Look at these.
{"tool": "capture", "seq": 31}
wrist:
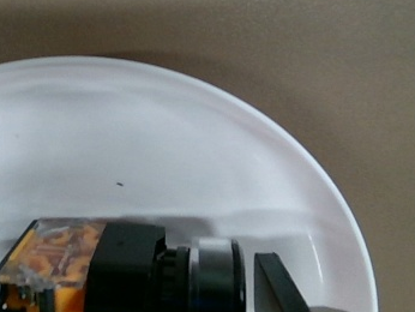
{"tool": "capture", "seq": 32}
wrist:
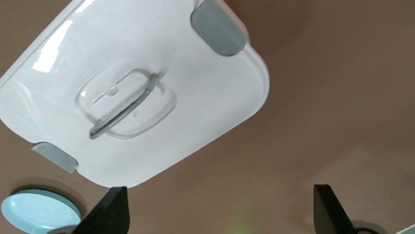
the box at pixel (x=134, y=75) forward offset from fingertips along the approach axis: 21.5 centimetres
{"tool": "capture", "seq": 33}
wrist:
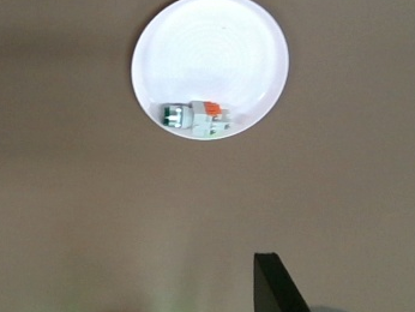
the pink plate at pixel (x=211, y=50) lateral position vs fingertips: right by 9.0 centimetres
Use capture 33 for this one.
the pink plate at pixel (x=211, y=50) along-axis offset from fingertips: 39.8 centimetres
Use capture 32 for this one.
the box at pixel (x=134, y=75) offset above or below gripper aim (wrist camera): up by 3.6 centimetres
